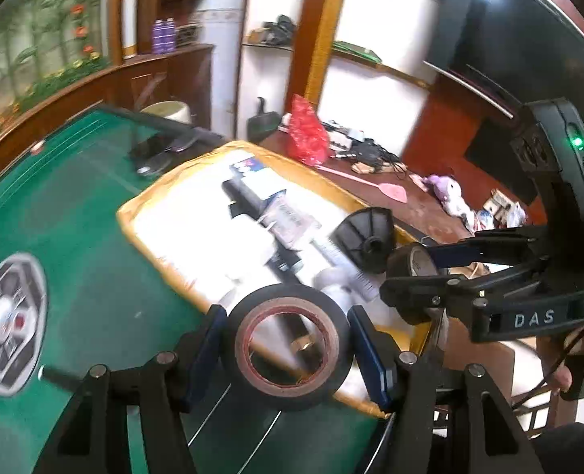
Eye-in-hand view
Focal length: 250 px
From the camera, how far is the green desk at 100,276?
About 20.3cm.
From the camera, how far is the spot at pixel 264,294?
About 11.7cm.
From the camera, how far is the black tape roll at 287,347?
About 18.6cm.
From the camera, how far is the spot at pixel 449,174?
About 107.9cm.
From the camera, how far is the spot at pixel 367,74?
About 96.3cm.
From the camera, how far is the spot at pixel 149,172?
About 28.6cm.
